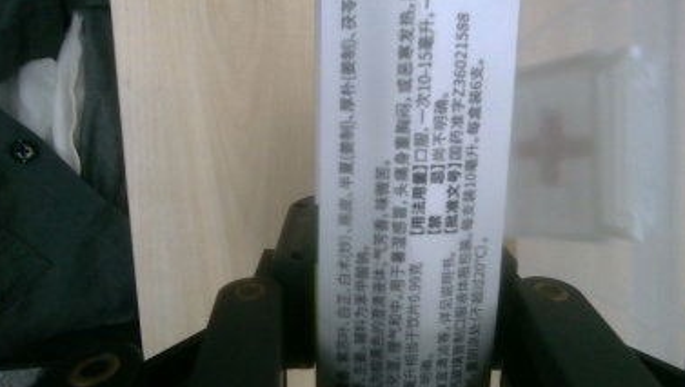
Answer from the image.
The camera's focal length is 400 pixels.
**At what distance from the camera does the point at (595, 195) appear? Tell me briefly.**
Somewhere near 0.140 m.

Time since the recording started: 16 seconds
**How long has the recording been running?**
The recording has been running for 16 seconds.

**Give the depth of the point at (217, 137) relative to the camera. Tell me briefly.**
0.211 m or so.

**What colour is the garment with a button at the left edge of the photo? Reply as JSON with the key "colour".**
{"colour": "dark green"}

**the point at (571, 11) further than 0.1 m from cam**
Yes

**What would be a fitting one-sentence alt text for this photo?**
A black gripper holds a white package printed with Chinese text above a pale wooden surface.

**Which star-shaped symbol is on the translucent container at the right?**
It's a cross, not a star.

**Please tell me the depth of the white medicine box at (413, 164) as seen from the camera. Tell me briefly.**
0.064 m, roughly.

